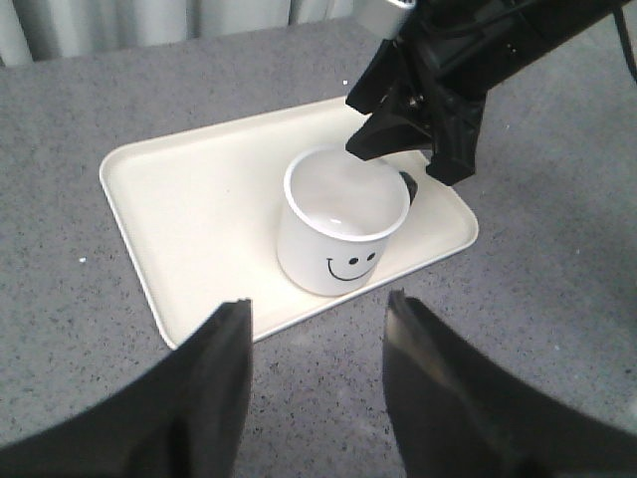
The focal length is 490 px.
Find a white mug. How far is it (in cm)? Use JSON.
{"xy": [345, 203], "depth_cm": 42.3}
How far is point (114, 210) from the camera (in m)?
0.40
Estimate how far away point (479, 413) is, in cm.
7.1
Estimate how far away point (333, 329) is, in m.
0.38
